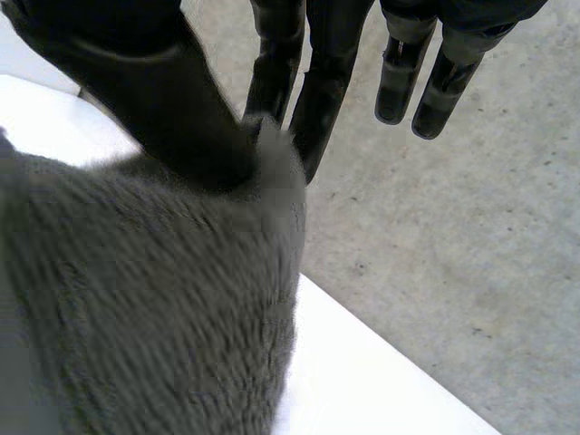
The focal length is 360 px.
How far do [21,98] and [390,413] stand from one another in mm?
798

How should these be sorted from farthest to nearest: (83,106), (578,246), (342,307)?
1. (83,106)
2. (342,307)
3. (578,246)

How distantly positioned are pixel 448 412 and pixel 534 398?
0.135 m

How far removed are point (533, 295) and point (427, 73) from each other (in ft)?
1.239

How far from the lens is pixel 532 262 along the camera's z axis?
0.522 m

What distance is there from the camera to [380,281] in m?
0.608

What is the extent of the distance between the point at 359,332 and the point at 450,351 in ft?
0.484

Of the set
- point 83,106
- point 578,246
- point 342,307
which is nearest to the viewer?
point 578,246

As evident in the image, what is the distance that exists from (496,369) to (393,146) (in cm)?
38.3

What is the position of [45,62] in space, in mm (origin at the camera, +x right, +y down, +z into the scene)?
(-522, -330, 765)

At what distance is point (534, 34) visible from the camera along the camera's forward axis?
51.7 centimetres

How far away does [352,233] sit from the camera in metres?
0.625

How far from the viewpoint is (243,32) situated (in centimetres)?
70.2

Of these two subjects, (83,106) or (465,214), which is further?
(83,106)

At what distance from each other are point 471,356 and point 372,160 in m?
0.350

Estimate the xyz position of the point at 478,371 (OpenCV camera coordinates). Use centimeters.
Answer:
(29.8, 24.4, 55.2)

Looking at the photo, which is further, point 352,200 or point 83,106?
point 83,106

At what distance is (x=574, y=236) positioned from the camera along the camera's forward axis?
1.649ft

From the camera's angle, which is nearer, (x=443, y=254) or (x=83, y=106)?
(x=443, y=254)

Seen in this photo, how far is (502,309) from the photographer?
53.8 centimetres

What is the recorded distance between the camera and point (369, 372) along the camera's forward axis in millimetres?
493

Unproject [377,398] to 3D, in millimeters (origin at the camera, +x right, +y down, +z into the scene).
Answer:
(115, 234, 452)

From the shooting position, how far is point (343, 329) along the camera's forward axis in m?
0.562
